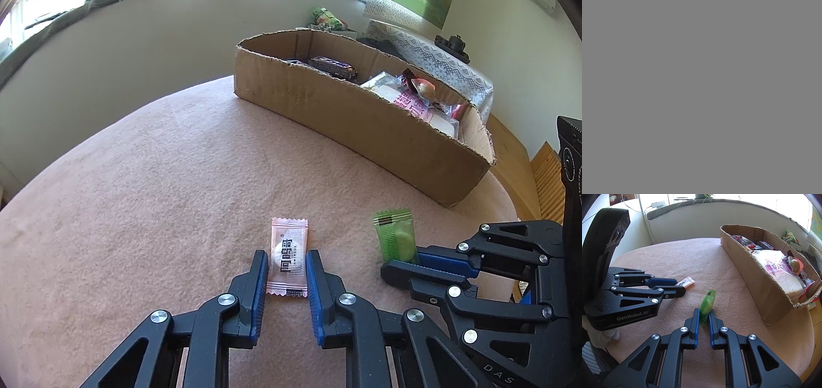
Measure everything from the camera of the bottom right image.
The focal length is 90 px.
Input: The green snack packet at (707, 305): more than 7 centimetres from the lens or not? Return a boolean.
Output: True
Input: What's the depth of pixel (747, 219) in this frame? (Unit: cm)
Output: Depth: 47.1 centimetres.
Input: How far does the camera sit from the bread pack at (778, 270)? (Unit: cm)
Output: That's 10.9 centimetres.
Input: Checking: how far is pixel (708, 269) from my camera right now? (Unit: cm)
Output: Close to 18.7 centimetres.
